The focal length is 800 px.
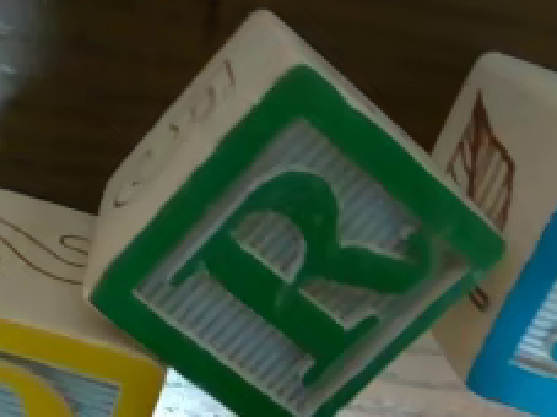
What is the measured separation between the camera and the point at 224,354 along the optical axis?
76 mm

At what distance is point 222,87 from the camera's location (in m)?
0.081

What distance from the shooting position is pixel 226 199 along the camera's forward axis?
71mm

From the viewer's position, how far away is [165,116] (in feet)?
0.312

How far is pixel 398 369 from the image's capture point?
4.54 inches

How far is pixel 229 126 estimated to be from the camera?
69mm

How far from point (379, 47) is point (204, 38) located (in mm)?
21

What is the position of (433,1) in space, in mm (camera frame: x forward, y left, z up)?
(97, -18, 25)

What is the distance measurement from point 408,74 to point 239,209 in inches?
1.52

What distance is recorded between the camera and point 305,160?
0.231 ft

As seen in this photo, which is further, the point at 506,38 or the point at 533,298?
the point at 506,38

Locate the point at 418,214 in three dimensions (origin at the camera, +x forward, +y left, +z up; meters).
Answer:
(0.073, -0.012, -0.001)

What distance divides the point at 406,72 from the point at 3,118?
50 millimetres

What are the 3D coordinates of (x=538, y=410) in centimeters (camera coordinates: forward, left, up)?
(8.2, -2.5, -2.0)

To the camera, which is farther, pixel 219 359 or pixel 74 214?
pixel 74 214

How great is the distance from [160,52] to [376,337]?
43mm

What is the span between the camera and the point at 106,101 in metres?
0.096

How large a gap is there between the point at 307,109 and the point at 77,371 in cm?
3.3

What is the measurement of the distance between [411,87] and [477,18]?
0.036ft

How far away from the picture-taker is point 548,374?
8.1 centimetres

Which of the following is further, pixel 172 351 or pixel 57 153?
pixel 57 153
